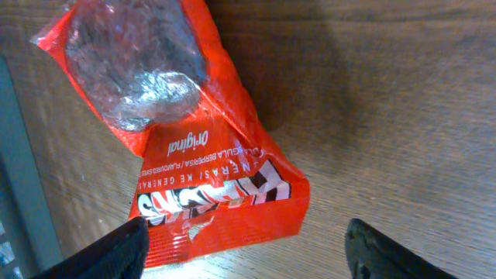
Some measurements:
From the fingertips, the distance to the red snack packet comes to 17 millimetres.
